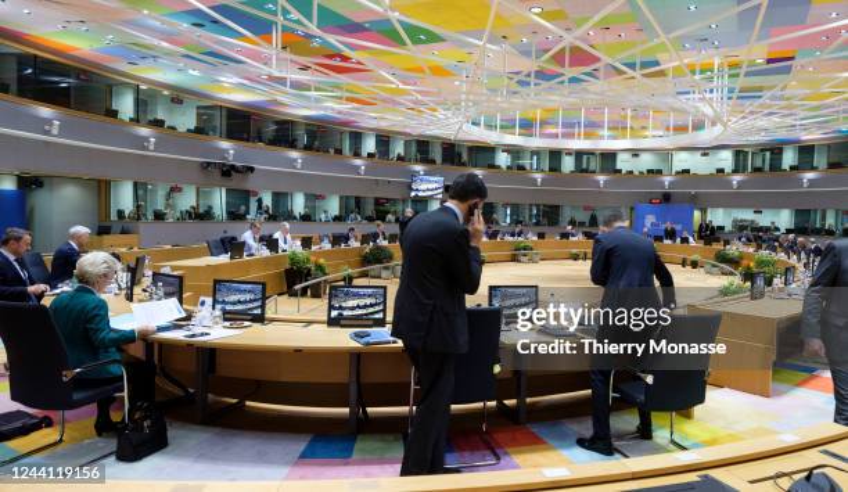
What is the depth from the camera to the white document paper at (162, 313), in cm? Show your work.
Edges: (133, 316), (183, 308)
Real span across the view ≈ 38.1 cm
Apparent span = sqrt((183 - 133)^2 + (316 - 308)^2) = 51 px
Focal length ≈ 550 px
Distance from the camera = focal length * real span / apparent span = 550 * 38.1 / 51 = 410.9 cm
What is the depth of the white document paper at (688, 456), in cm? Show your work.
Edges: (677, 457), (698, 454)
Real span across the view ≈ 6.1 cm
Apparent span = sqrt((698 - 677)^2 + (457 - 454)^2) = 21 px
Distance from the camera = focal length * real span / apparent span = 550 * 6.1 / 21 = 159.8 cm
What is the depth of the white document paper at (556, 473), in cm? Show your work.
Edges: (542, 473), (570, 471)
Real span across the view ≈ 7.6 cm
Apparent span = sqrt((570 - 542)^2 + (473 - 471)^2) = 28 px
Distance from the camera = focal length * real span / apparent span = 550 * 7.6 / 28 = 149.3 cm
